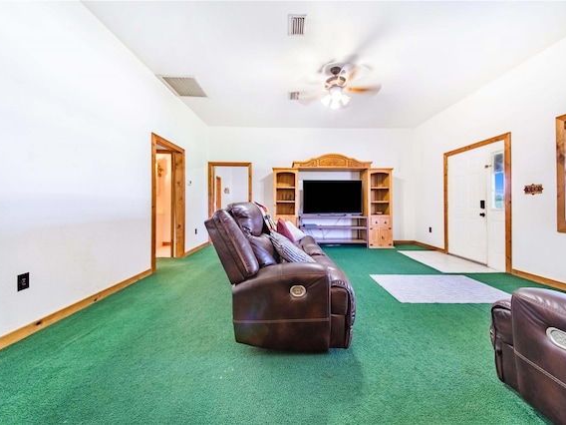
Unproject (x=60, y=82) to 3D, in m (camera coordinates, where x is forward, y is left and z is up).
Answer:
(1.93, 1.85, 1.08)

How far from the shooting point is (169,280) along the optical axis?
2.90 metres

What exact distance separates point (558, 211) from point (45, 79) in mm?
5112

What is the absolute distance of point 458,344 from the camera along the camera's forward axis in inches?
59.8

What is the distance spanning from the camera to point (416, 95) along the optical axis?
3615 millimetres

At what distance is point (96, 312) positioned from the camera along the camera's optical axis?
2059mm

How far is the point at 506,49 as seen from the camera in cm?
251

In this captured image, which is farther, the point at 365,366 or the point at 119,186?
the point at 119,186

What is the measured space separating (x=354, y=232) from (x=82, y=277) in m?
4.86

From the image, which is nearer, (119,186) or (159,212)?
(119,186)

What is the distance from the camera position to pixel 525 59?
270 centimetres

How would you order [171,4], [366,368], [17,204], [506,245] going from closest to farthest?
1. [366,368]
2. [17,204]
3. [171,4]
4. [506,245]

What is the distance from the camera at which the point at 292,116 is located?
14.9 feet

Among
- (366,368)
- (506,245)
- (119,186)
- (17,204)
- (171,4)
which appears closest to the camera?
(366,368)

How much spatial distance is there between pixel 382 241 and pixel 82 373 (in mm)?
4916

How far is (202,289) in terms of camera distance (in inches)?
102

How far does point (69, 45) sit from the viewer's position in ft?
6.57

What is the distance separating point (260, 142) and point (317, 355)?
15.3ft

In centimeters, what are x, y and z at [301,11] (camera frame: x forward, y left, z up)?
(205, -17, 182)

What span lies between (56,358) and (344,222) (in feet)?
16.2

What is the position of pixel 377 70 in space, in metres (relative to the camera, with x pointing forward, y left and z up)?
(2.90, -1.23, 1.84)

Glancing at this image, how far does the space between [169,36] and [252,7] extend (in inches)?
39.3
